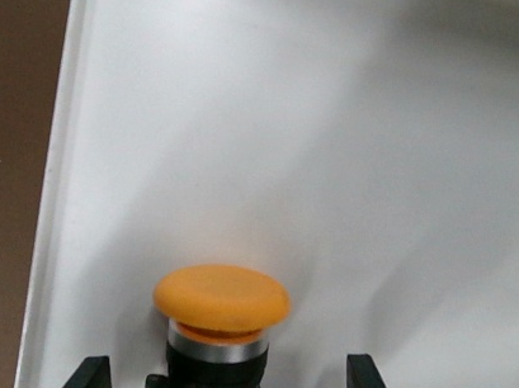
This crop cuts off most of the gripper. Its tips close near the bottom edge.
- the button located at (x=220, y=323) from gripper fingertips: 0.046 meters
